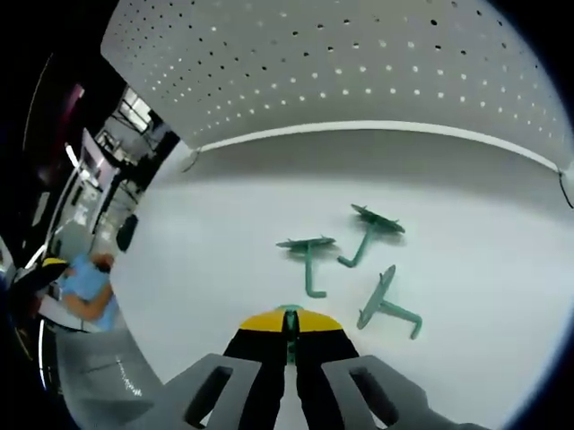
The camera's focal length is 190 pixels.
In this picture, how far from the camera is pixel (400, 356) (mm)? 84 mm
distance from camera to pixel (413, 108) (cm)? 14.0 cm
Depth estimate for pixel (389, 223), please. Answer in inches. 4.7 in
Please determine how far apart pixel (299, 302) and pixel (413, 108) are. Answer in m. 0.215 m
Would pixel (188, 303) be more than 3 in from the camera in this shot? yep
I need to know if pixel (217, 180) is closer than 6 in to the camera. nope
